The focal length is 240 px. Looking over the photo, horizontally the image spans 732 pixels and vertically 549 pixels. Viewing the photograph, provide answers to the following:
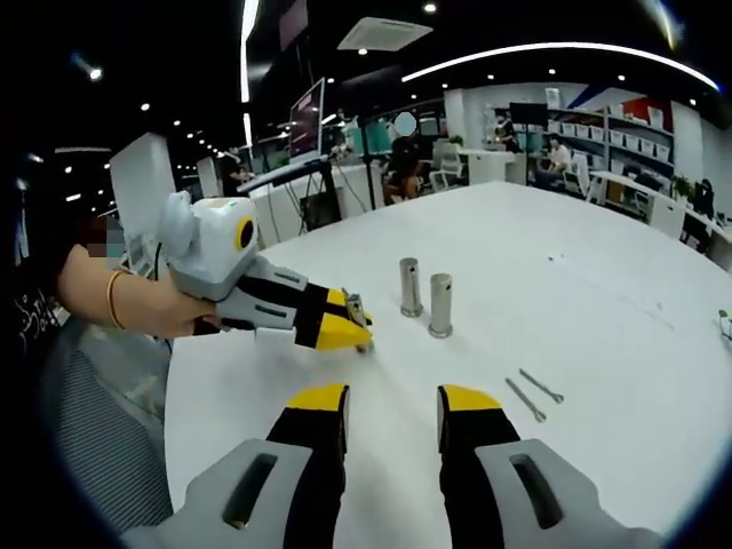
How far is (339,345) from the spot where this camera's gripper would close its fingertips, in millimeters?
73

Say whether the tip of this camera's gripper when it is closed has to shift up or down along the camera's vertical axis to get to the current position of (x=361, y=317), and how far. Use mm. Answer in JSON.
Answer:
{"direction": "up", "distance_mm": 29}

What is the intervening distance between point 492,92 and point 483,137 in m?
1.261

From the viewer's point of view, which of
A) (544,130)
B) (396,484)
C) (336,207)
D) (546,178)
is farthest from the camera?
(544,130)

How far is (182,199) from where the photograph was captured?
4.64 inches

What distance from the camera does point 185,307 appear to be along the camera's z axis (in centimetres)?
14.3

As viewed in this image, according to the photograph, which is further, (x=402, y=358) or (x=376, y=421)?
(x=402, y=358)

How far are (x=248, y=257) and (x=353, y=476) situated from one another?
0.631 ft

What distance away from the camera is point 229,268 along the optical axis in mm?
147

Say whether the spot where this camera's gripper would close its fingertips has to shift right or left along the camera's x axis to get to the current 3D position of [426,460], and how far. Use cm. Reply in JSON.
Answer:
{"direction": "right", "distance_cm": 2.7}

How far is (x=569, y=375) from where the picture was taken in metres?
0.159

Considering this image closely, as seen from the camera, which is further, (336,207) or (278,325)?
(336,207)

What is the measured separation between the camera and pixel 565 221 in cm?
47.0

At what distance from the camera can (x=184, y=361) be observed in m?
0.231

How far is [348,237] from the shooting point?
513 millimetres

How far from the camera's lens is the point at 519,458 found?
46 millimetres

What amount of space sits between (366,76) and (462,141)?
3173mm

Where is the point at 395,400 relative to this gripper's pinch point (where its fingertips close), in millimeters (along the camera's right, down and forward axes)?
(7, 39, 56)

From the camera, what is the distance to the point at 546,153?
350.4 centimetres

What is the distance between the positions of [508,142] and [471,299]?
4.558 meters

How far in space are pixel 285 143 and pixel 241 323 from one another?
5272 mm

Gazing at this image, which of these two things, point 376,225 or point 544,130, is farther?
point 544,130

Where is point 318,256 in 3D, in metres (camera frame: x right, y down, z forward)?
(-0.120, -0.043, 0.448)

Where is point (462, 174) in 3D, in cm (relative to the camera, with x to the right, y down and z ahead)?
(126.2, -163.9, 338.8)

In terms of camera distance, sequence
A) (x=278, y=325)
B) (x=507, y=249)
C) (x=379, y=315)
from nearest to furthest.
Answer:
(x=278, y=325), (x=379, y=315), (x=507, y=249)

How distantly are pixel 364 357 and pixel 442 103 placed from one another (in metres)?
6.520

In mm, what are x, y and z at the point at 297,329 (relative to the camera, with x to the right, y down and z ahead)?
(-64, 39, 175)
